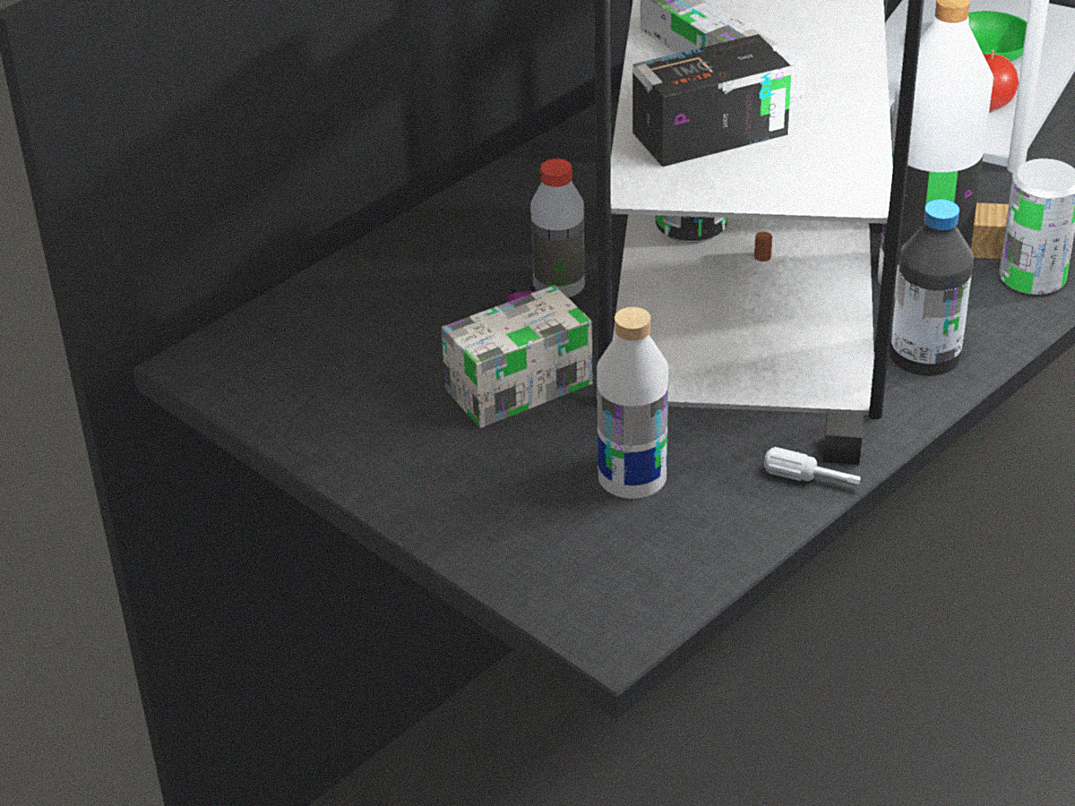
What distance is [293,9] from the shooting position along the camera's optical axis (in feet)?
6.745

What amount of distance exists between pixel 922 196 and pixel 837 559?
115.3 cm

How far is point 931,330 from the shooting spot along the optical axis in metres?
1.909

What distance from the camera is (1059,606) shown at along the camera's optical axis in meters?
2.934

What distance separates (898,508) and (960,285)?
4.130 feet

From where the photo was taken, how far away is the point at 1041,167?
6.537 feet

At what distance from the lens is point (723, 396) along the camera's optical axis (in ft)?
6.296

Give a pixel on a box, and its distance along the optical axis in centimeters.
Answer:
(710, 99), 180.9 centimeters

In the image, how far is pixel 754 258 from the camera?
6.853 feet

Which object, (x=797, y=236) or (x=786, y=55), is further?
(x=797, y=236)

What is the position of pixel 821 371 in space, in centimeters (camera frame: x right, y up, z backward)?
(26.8, 3.0, -194.4)

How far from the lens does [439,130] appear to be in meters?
2.299

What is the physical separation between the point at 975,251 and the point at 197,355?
784 millimetres

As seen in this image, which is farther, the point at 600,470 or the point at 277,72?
the point at 277,72

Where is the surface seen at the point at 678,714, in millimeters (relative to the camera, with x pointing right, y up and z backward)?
(191, -422, -2796)

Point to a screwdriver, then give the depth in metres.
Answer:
(802,467), 1.819 metres

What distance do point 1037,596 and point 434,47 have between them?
1.280 metres

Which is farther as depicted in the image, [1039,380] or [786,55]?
[1039,380]

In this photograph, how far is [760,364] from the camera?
6.410ft
